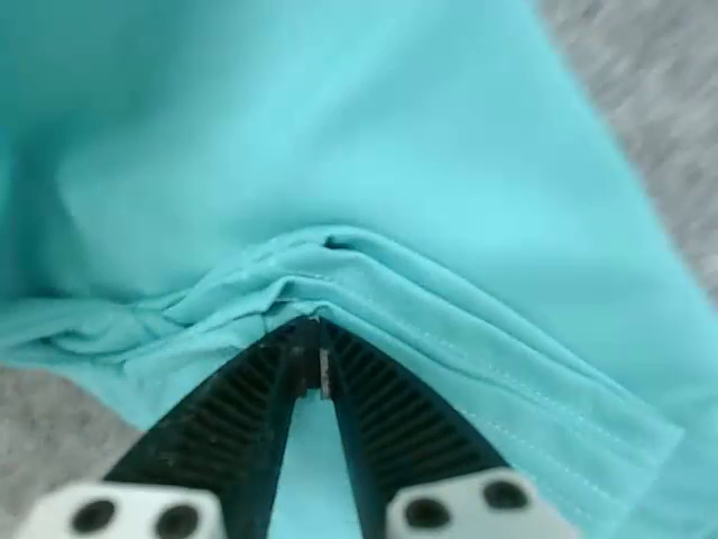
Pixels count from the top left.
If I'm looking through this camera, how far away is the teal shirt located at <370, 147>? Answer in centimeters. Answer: Its depth is about 11.7 cm.
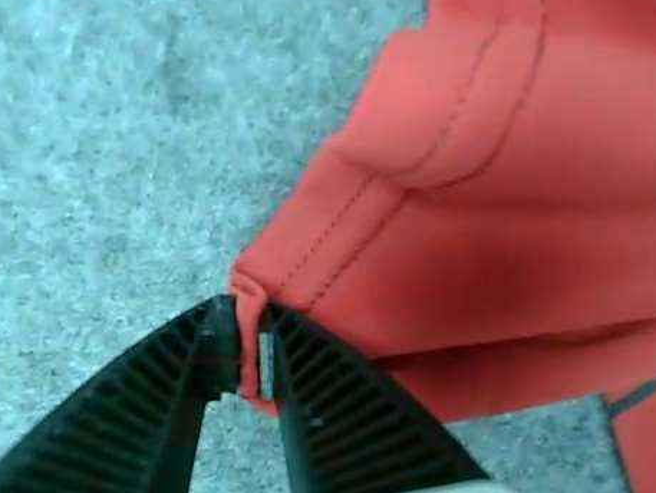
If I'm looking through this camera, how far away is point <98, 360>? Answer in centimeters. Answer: Its depth is about 14.1 cm.
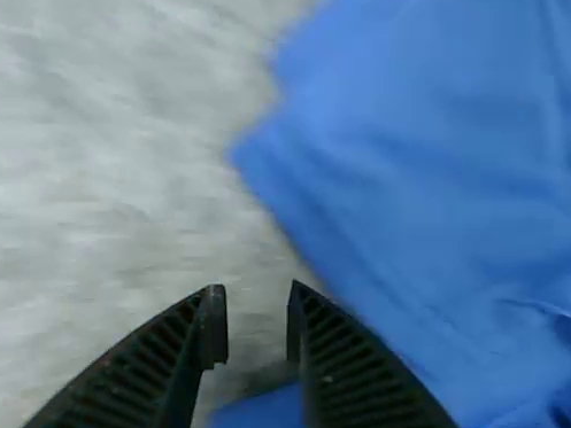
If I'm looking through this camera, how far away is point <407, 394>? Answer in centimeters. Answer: Its depth is about 9.1 cm.
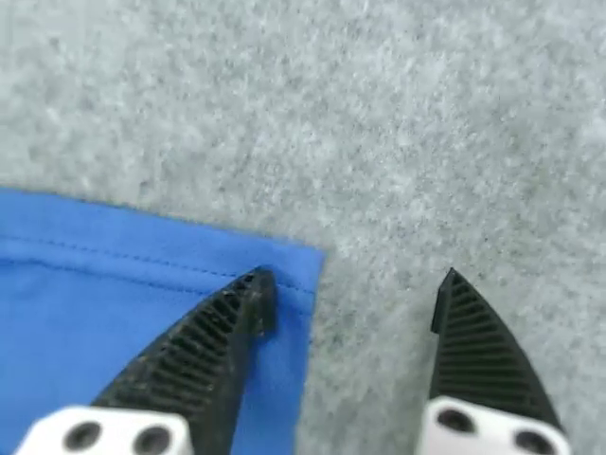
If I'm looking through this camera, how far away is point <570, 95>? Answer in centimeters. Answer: Its depth is about 14.4 cm.
